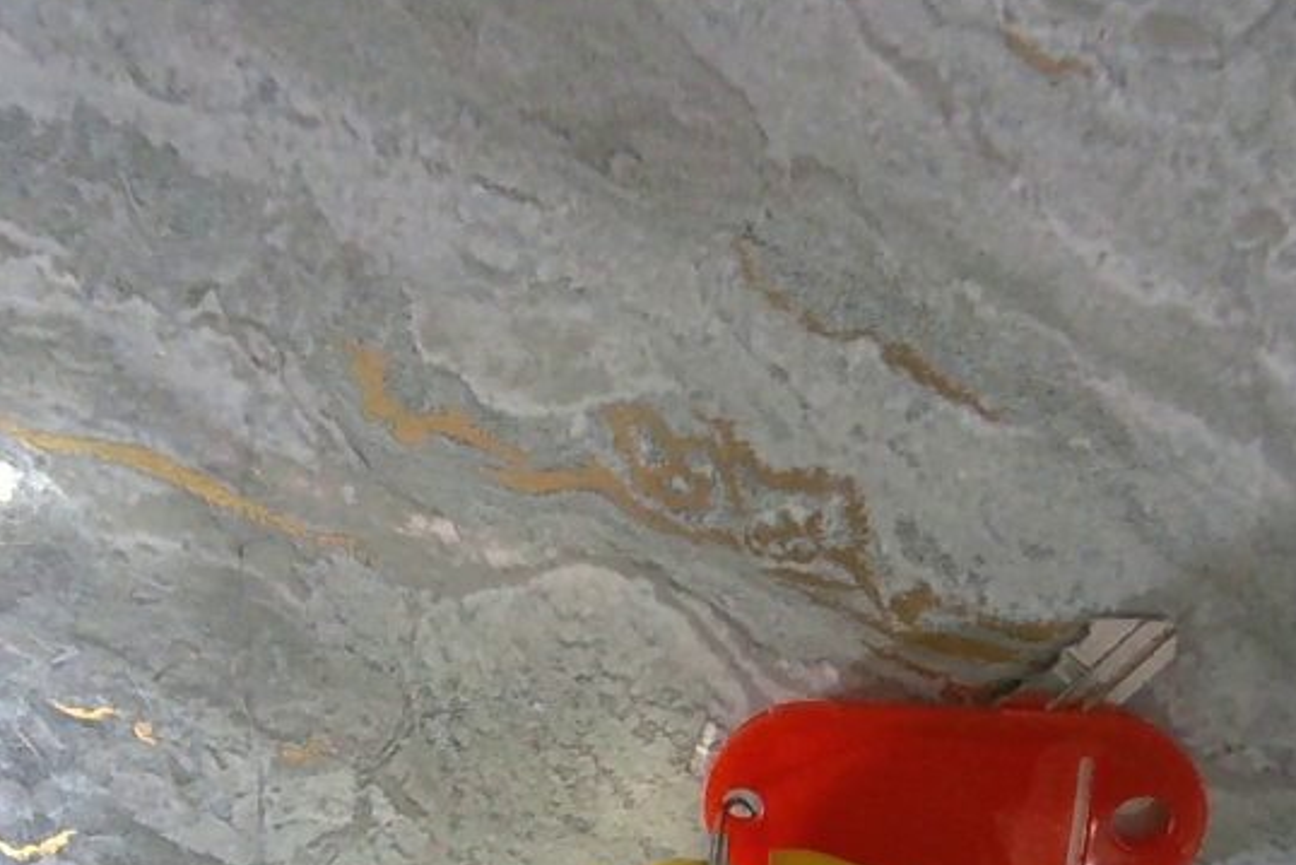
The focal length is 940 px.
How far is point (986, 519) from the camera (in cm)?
8.9
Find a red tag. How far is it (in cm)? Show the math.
Position in the image: (1015, 808)
Endpoints: (704, 805), (1205, 811)
Span in the image = √((1205 - 704)² + (811 - 805)²) = 501 px
True span ≈ 4.9 cm
Depth = focal length · true span / span in the image = 940 · 4.9 / 501 = 9.2 cm
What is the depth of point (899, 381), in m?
0.087
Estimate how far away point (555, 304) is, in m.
0.089
